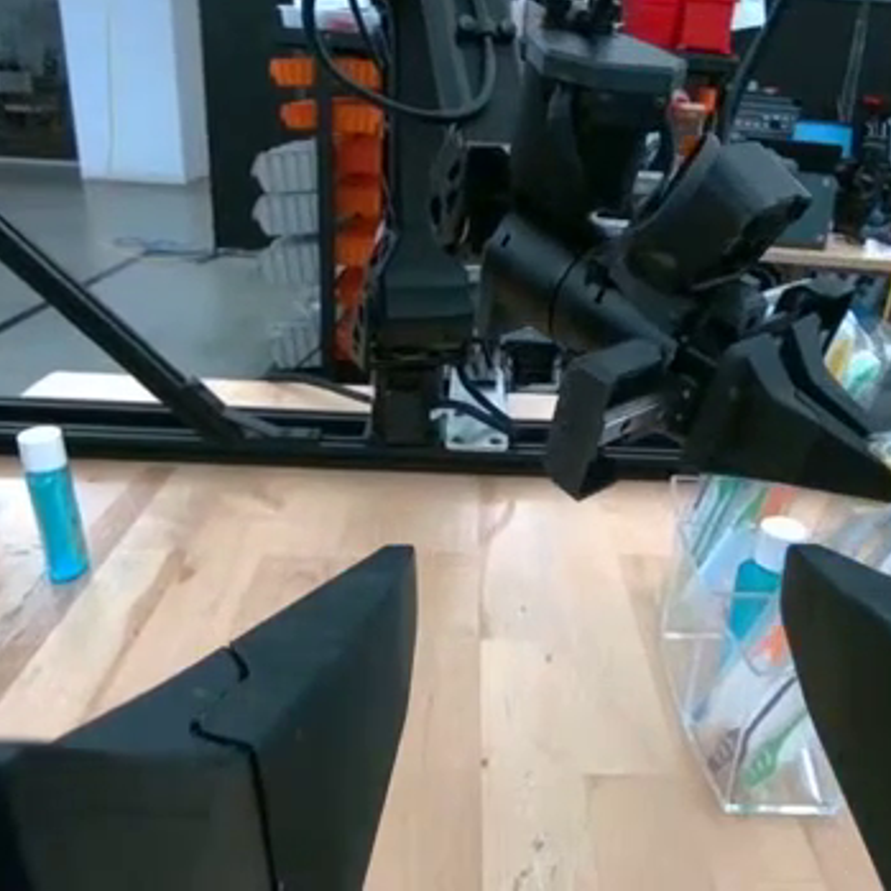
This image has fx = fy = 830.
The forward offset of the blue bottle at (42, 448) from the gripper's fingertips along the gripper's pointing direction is 13.1 in.
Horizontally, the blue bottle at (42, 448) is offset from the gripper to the left.
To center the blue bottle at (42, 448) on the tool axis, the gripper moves 11.0 in left and 4.5 in down.
